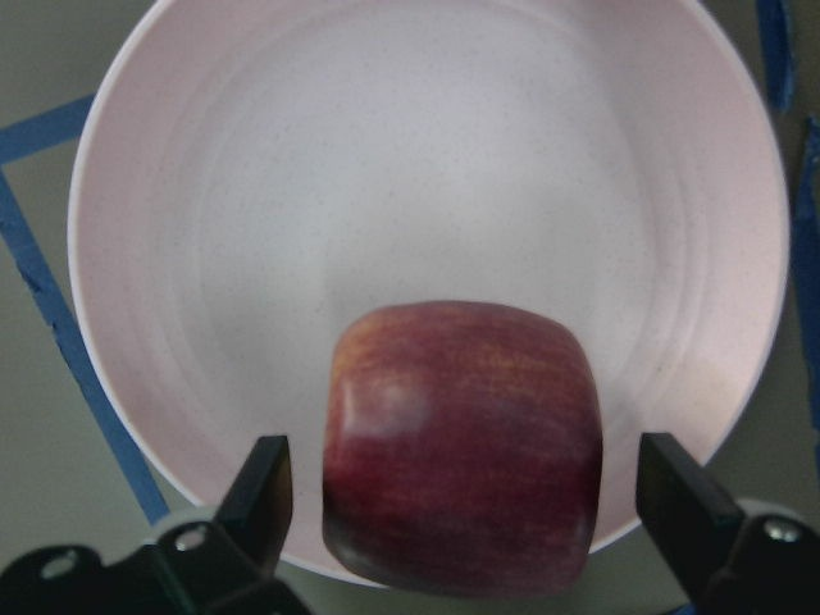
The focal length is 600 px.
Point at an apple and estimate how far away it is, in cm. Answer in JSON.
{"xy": [463, 477], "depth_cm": 12.4}
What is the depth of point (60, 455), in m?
0.216
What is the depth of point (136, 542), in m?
0.226
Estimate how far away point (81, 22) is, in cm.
17.2
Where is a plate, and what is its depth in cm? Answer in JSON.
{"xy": [300, 165], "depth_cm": 17.6}
